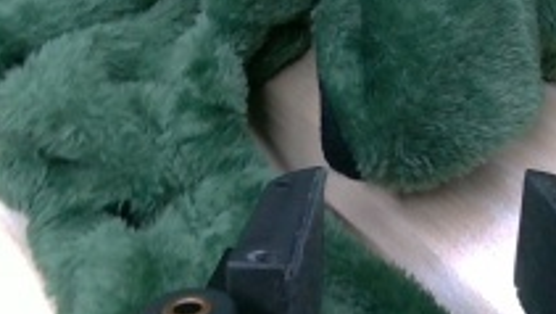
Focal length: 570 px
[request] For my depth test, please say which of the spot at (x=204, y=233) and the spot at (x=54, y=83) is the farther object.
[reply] The spot at (x=54, y=83) is further.
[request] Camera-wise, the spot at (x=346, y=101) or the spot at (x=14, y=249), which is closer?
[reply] It's the spot at (x=346, y=101).
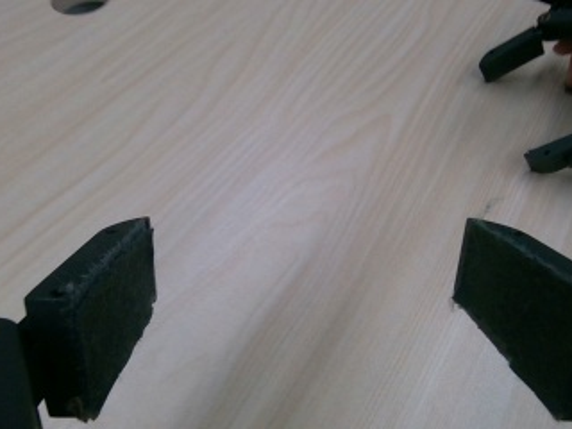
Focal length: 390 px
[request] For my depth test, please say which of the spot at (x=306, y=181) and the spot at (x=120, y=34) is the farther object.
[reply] The spot at (x=120, y=34) is further.
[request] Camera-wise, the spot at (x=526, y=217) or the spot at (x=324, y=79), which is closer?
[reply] It's the spot at (x=526, y=217).
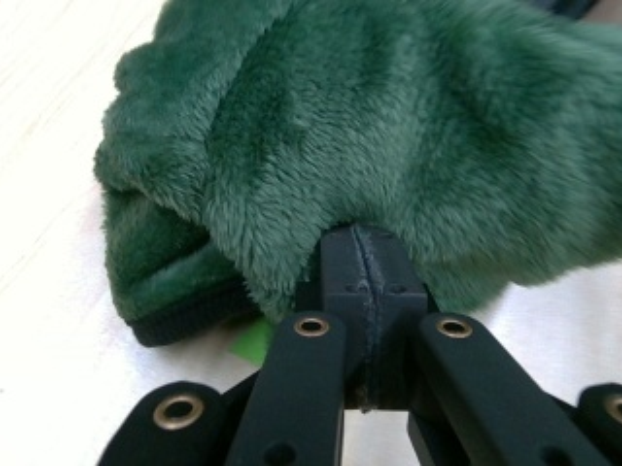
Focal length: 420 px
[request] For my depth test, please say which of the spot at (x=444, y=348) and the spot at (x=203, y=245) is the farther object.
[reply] The spot at (x=203, y=245) is further.
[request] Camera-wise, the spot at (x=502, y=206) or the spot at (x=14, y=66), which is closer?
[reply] It's the spot at (x=502, y=206).
